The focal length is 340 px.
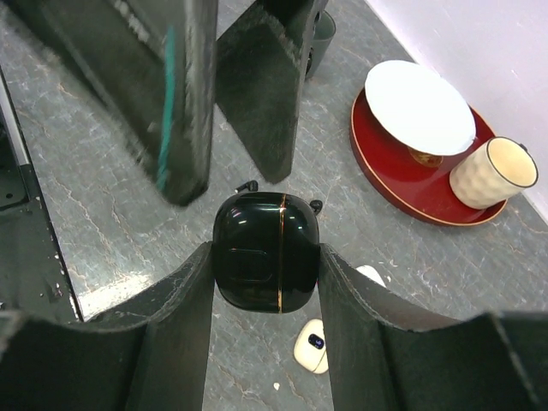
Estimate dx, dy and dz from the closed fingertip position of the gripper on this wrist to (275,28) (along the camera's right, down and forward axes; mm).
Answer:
(3, -103, 5)

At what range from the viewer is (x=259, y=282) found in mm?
135

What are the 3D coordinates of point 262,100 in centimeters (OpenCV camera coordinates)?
(-0.5, -5.1, 16.1)

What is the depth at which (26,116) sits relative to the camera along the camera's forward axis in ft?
1.373

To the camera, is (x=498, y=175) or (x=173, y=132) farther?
(x=498, y=175)

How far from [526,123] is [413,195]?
27.3 cm

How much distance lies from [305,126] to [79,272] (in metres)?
0.372

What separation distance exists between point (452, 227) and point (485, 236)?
0.060 m

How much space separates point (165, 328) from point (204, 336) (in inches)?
1.82

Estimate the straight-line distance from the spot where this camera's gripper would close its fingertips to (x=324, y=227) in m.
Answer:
0.319

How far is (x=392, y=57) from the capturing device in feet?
2.228

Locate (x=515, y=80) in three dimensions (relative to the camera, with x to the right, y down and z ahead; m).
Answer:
(0.427, -0.222, 0.583)

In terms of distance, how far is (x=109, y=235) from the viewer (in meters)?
0.381

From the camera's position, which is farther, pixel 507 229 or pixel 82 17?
pixel 507 229

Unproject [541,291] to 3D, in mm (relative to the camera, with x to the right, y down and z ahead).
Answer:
(416, 132, 511)

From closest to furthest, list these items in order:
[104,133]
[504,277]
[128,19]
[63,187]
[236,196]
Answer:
[128,19] < [236,196] < [63,187] < [104,133] < [504,277]

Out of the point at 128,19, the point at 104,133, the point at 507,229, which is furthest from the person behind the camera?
the point at 507,229

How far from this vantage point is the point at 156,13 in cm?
7.8

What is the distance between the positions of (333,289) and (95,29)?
0.328ft

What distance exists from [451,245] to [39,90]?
24.52 inches

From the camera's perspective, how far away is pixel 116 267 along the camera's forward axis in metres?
0.369

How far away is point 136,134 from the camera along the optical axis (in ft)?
0.282

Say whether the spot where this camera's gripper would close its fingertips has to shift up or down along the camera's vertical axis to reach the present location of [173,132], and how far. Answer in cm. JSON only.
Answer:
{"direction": "up", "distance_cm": 3.9}

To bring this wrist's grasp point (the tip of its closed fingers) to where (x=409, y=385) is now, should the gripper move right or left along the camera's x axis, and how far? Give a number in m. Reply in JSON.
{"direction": "right", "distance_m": 0.026}

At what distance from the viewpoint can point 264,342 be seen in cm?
37.4

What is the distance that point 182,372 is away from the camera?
0.087 m
